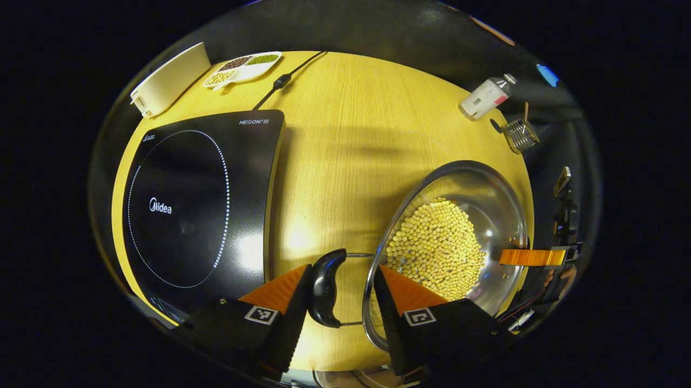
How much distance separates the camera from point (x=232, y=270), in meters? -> Estimated at 0.110 meters.
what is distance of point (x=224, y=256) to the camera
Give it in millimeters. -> Depth: 111 millimeters.
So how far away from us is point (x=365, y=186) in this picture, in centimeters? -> Around 19.3 centimeters.
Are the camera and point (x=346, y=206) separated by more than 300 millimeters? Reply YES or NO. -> NO
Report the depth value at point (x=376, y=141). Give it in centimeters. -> Maybe 21.0 centimeters.
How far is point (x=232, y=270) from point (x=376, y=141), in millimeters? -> approx 226 millimeters
